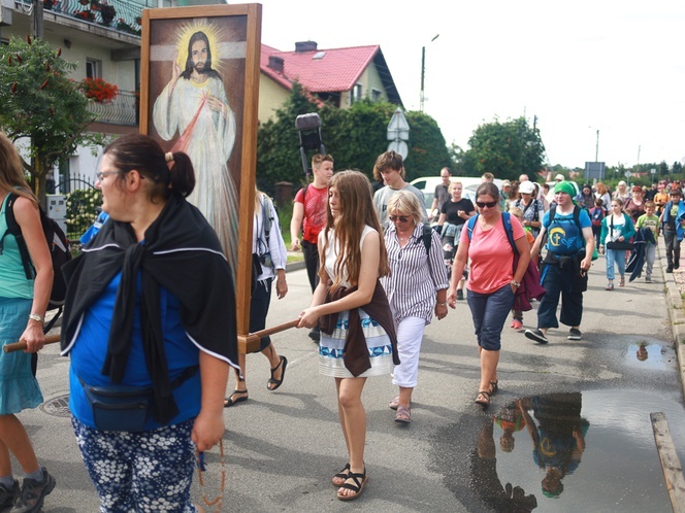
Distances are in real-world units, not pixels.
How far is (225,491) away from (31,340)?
144 centimetres

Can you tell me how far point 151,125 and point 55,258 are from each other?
3.35 ft

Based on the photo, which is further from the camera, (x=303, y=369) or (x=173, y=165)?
(x=303, y=369)

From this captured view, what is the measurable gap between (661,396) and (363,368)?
3606 millimetres

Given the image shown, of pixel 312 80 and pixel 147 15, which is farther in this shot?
pixel 312 80

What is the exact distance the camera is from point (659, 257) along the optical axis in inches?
746

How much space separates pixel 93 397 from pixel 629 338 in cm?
764

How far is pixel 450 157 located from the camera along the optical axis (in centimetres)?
3393

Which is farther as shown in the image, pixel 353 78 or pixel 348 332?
pixel 353 78

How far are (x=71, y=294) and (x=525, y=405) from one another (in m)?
4.31

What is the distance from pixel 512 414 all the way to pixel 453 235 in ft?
17.7

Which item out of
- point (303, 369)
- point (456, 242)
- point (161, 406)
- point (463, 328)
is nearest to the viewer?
point (161, 406)

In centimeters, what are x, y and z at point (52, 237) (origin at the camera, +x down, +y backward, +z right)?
(-10, -372, -147)

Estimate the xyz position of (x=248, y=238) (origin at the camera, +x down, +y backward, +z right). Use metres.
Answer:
(-0.10, -4.10, -0.53)

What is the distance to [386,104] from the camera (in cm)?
2880

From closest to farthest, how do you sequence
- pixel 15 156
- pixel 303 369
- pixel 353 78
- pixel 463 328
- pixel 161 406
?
1. pixel 161 406
2. pixel 15 156
3. pixel 303 369
4. pixel 463 328
5. pixel 353 78

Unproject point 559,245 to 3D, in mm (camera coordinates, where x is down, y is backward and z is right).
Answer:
(-121, -8261, 2420)

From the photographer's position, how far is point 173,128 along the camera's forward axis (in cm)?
425

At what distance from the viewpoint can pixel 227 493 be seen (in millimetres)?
4111

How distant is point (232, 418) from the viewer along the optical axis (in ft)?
17.5

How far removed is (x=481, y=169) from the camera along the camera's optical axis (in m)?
33.8

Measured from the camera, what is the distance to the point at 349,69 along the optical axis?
43.6 m

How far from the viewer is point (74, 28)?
22428mm
